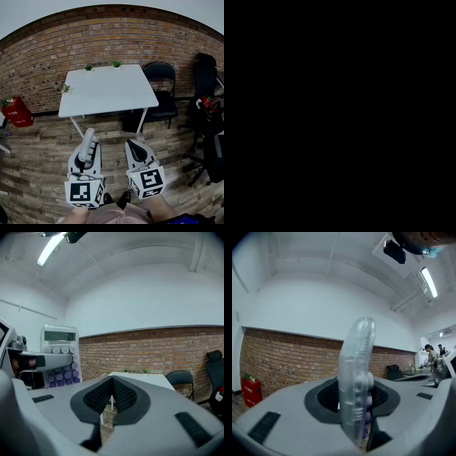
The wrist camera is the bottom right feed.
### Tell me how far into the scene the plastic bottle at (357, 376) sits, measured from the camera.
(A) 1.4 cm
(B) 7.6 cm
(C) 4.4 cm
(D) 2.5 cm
(B)

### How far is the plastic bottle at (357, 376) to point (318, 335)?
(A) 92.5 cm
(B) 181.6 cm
(A)

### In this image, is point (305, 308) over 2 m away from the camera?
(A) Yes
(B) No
(B)

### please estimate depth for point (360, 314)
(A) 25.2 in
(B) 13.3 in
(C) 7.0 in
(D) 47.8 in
(D)

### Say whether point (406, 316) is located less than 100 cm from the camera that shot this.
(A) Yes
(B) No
(B)

